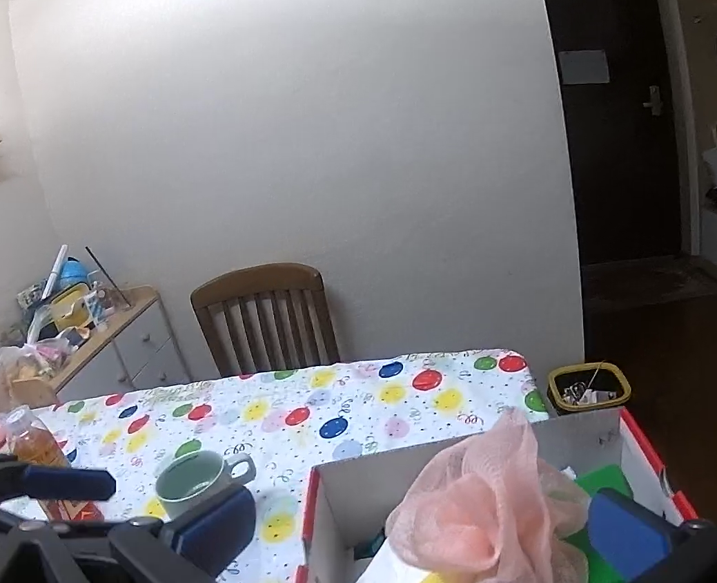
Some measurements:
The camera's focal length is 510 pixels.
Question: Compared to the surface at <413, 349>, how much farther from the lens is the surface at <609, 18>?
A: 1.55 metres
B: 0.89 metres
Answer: B

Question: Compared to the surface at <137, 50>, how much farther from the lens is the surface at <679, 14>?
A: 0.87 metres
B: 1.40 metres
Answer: A

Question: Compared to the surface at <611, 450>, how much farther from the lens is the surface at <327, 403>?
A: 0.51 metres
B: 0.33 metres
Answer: B

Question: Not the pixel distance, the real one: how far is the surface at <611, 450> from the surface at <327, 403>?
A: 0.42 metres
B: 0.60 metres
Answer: A

